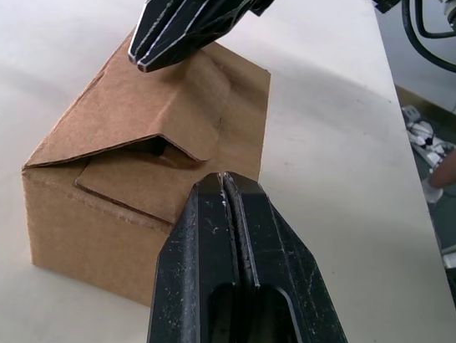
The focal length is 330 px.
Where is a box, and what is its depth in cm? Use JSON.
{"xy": [111, 175], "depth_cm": 9.5}
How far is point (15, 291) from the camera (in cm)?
11.8
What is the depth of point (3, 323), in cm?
11.1
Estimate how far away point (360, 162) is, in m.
0.237
